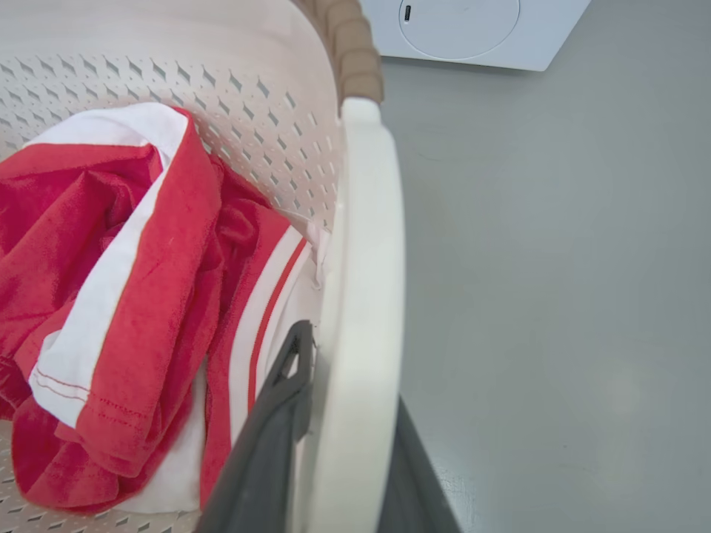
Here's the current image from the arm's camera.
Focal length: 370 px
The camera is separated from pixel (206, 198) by 0.14 metres.
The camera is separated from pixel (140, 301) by 0.13 metres.
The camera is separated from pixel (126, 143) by 0.15 metres.
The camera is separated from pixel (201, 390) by 0.15 metres.
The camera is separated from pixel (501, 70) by 0.22 metres.
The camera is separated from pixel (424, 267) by 0.21 metres.
